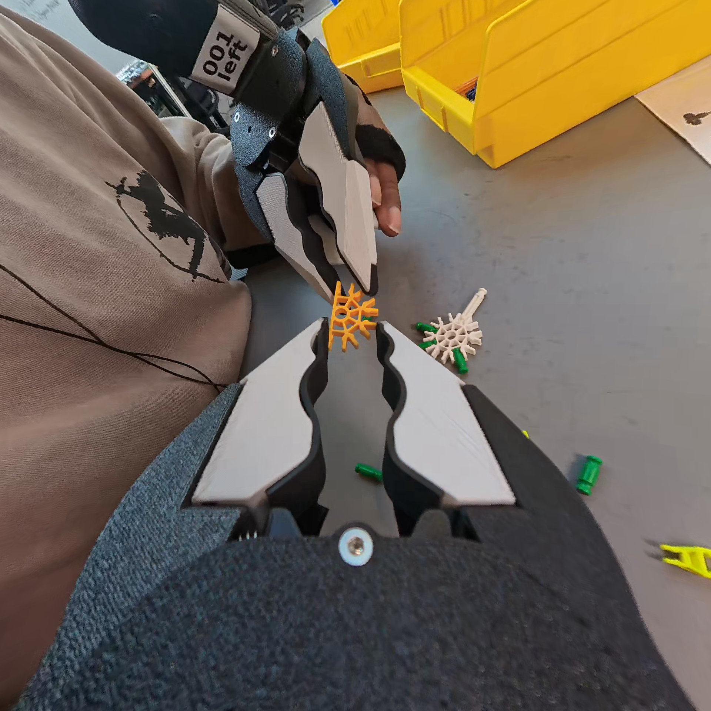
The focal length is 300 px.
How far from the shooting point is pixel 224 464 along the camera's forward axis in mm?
70

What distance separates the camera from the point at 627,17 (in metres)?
0.202

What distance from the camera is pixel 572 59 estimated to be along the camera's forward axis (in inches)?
8.46

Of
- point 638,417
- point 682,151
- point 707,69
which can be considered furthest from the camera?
point 707,69

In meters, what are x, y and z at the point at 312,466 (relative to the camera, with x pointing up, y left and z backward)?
(-0.026, 0.010, -0.070)

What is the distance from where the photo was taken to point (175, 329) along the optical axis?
238mm

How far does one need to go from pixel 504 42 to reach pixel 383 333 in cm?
22.8

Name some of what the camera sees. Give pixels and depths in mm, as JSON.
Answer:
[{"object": "orange fan-shaped connector", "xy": [348, 321], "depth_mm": 152}, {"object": "white snowflake connector", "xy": [452, 340], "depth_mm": 199}, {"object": "grey table", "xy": [577, 269], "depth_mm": 193}]

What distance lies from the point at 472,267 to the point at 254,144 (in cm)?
17.0

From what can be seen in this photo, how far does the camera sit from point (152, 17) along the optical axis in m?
0.133

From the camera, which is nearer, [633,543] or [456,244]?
[633,543]

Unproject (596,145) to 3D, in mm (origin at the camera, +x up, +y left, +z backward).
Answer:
(168, -193, -238)

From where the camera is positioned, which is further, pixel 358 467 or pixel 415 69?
pixel 415 69

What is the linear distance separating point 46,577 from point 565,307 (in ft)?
1.079

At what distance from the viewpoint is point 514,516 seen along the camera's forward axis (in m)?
0.060

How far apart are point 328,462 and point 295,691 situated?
164mm

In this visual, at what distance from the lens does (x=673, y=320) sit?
0.513 feet

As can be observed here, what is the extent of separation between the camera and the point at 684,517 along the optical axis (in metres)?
0.121
